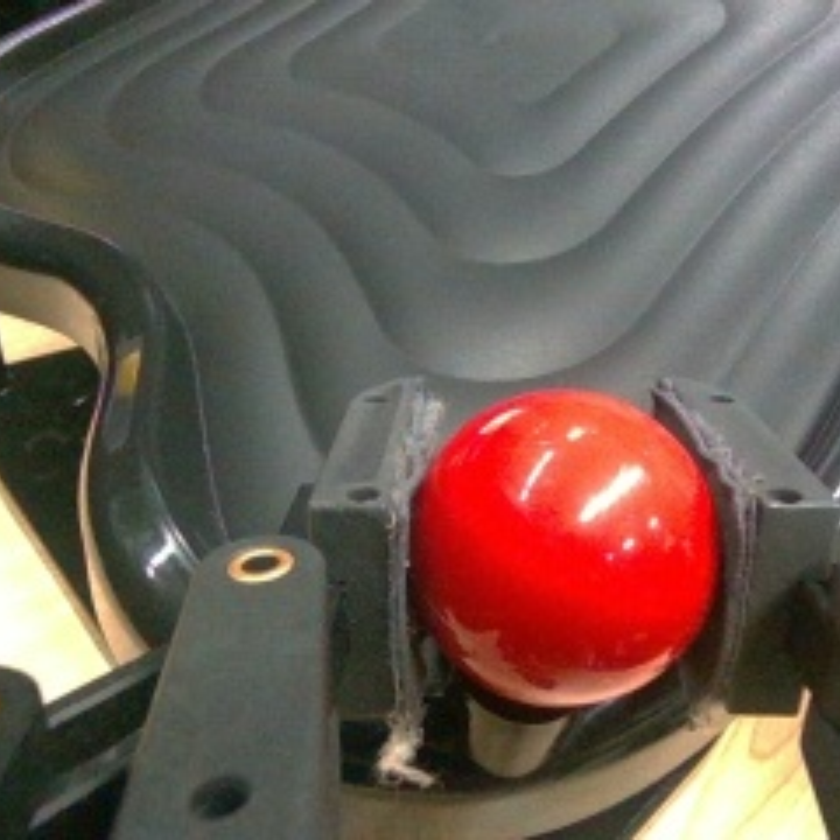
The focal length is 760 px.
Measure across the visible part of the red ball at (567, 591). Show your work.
Real size ≈ 3.4 cm
Endpoints: (567, 393), (567, 705)
Size in the image = 705 - 393 = 312 px
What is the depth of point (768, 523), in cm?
7.5
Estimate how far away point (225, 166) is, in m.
0.21
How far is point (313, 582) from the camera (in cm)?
6.9
